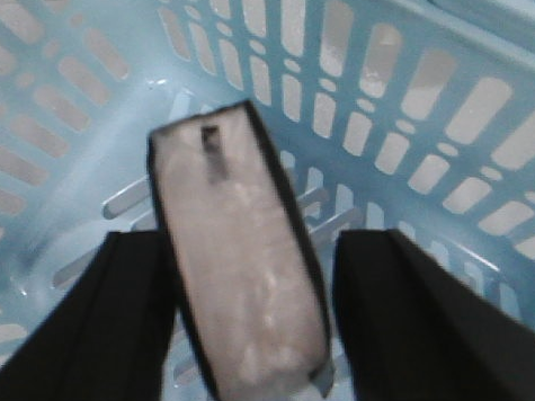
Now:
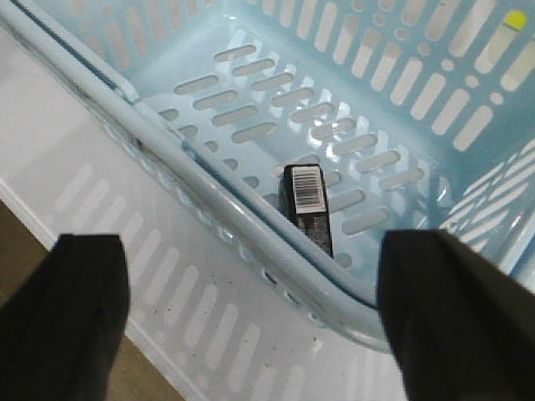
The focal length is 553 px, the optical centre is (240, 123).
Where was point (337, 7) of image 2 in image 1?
[298, 80]
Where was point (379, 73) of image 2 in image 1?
[383, 158]
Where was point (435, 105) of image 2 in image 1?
[478, 205]
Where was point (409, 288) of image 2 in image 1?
on the gripper
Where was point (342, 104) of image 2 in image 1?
[341, 187]
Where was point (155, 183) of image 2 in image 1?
hidden
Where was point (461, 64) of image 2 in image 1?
[514, 178]
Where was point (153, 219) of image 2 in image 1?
out of view
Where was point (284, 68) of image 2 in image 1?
hidden
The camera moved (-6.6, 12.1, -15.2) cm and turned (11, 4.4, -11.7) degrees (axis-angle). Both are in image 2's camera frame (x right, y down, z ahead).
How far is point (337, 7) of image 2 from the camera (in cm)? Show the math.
Match in image 1: (298, 80)
Lens distortion: small
Without the rotation = (298, 80) rotated by (-11, -4.4, 11.7) degrees = (252, 194)
Disparity in y = 194 - 7 = 187 px
Pixels from centre = 194 - 123 = 71 px
Depth = (focal length · move down - pixels from centre · move ahead) / disparity = (553 · 12.1 - 71 · (-15.2)) / 187 = (6691.3 - (-1079.2)) / 187 = 7770.5 / 187 = 41.6 cm
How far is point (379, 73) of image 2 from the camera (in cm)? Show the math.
Match in image 1: (383, 158)
Lens distortion: small
Without the rotation = (383, 158) rotated by (-11, -4.4, 11.7) degrees = (322, 290)
Disparity in y = 290 - 73 = 217 px
Pixels from centre = 290 - 123 = 167 px
Depth = (focal length · move down - pixels from centre · move ahead) / disparity = (553 · 12.1 - 167 · (-15.2)) / 217 = (6691.3 - (-2538.4)) / 217 = 9229.7 / 217 = 42.5 cm
